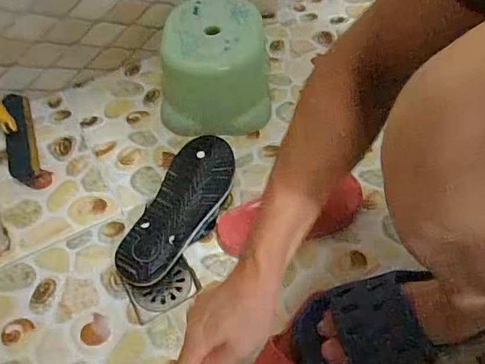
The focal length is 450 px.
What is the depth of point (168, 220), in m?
0.667
